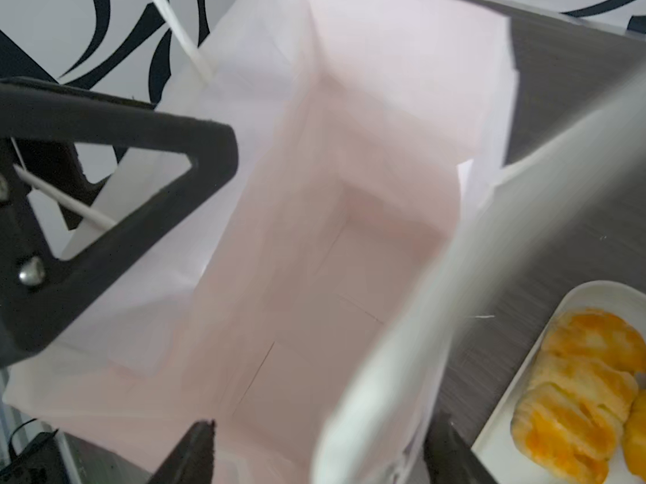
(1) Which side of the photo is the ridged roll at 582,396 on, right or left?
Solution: Right.
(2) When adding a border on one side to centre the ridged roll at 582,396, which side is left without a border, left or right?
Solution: Left.
